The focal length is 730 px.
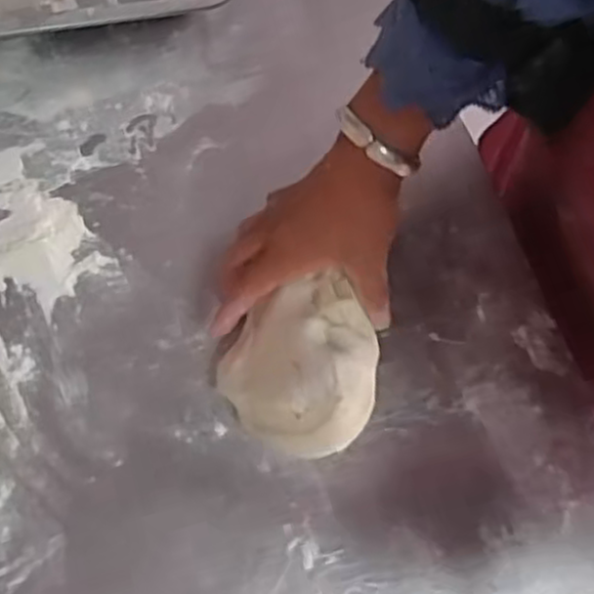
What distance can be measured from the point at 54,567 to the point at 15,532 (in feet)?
0.11

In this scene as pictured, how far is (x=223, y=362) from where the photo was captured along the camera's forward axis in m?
0.50

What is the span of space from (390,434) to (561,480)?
111 millimetres

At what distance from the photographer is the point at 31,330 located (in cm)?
50.7

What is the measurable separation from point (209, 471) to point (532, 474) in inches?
8.36

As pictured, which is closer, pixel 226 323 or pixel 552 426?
pixel 226 323

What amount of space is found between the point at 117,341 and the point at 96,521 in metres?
0.12

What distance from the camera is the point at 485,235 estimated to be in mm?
561

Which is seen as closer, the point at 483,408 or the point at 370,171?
the point at 370,171

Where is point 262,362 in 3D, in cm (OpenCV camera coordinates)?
(-2.4, 3.9, 46.5)

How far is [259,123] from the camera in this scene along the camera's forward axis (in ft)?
1.85

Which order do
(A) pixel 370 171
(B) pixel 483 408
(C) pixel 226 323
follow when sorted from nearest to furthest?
(A) pixel 370 171, (C) pixel 226 323, (B) pixel 483 408

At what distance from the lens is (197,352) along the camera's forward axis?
52.0 centimetres

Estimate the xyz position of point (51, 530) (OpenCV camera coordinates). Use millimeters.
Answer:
(-163, 151, 482)

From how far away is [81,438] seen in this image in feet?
1.62

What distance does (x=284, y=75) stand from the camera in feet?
1.89

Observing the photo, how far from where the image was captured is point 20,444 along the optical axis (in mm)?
488

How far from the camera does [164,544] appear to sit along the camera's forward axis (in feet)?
1.62

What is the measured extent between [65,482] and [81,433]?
0.03m

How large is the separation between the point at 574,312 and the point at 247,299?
0.940 feet

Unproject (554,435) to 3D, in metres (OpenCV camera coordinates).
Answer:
(0.166, 0.088, 0.538)

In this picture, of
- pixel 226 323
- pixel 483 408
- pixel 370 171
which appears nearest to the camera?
pixel 370 171
